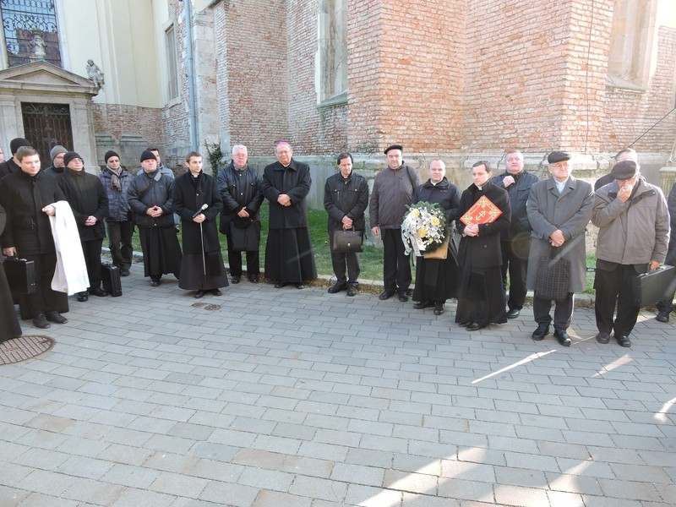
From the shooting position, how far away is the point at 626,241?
4766 mm

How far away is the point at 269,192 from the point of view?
22.7ft

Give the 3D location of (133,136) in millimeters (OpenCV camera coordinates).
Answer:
(-8881, -5093, 20062)

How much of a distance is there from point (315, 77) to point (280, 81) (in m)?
2.24

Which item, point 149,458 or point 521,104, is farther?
point 521,104

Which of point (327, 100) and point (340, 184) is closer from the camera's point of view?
point (340, 184)

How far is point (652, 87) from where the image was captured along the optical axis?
1123 centimetres

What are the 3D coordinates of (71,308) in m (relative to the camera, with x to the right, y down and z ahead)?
(-3.62, 0.74, 6.27)

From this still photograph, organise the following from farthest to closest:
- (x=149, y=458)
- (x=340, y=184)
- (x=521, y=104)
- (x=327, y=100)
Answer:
(x=327, y=100) → (x=521, y=104) → (x=340, y=184) → (x=149, y=458)

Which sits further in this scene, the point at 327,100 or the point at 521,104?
the point at 327,100

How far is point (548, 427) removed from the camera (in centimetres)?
339

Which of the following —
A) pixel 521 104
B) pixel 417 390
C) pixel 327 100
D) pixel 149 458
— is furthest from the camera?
pixel 327 100

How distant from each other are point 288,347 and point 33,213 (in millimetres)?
3512

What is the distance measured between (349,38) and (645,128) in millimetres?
7655

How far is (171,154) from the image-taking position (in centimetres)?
2041

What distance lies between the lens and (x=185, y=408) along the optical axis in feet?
12.1

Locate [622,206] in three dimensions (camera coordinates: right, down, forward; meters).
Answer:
(2.90, -0.48, 4.70)

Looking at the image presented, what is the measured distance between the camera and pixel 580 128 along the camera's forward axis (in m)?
8.12

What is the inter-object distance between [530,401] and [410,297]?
3.04 metres

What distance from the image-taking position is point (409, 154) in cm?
924

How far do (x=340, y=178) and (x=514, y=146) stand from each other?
4.03m

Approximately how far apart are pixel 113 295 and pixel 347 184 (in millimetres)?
3779

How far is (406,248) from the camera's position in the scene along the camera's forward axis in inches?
237
